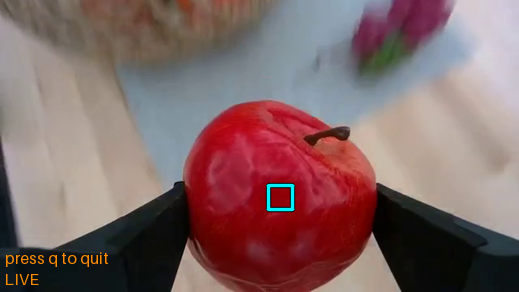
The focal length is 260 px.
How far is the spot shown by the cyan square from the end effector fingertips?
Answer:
0.030 m
